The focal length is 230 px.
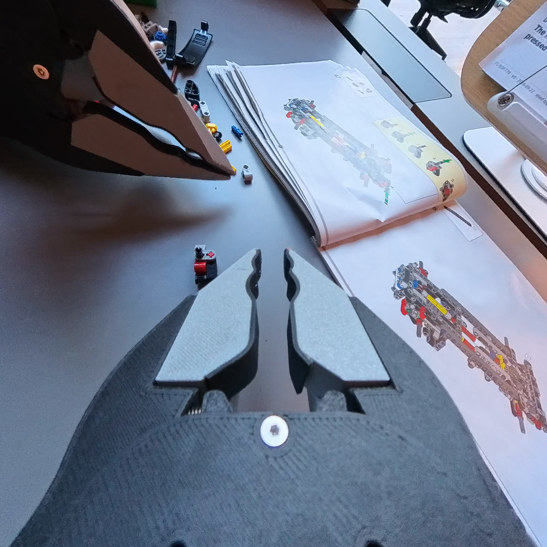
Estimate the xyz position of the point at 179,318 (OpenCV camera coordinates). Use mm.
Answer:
(-35, 16, 84)

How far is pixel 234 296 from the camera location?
0.311ft

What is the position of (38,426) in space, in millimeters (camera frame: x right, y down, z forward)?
(-131, 85, 127)

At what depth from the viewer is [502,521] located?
0.041m

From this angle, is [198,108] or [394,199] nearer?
[394,199]

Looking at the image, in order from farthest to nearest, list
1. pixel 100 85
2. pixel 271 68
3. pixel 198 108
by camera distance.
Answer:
pixel 271 68, pixel 198 108, pixel 100 85

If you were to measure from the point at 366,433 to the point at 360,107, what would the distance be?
0.360 meters

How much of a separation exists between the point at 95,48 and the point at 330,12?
1.630ft

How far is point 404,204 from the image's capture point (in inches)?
8.79

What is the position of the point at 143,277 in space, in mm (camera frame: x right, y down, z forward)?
(-96, 3, 170)

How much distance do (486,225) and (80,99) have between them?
0.384 meters

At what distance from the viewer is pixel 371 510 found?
4.0 cm

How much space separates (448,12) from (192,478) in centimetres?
261.6

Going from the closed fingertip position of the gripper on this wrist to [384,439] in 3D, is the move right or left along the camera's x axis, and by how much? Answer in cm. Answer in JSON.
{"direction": "right", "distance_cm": 2.4}

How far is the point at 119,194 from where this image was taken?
19.2 cm

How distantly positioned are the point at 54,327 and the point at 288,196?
206 millimetres

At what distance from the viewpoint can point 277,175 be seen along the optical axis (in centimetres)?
22.4

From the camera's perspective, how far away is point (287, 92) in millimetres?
282

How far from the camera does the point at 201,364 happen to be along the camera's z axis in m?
0.068

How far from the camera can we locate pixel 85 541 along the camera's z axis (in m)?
0.036

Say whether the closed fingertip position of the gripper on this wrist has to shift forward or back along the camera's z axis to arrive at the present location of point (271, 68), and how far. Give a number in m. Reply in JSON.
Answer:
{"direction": "forward", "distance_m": 0.149}

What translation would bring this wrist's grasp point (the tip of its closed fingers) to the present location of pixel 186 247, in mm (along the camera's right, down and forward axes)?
(-70, -7, 32)

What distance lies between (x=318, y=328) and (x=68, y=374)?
6.19 inches

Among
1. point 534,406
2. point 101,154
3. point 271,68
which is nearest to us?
point 101,154

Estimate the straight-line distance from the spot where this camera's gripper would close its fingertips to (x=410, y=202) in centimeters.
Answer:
16.2

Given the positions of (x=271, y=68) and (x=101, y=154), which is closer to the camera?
(x=101, y=154)

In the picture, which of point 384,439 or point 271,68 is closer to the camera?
point 384,439
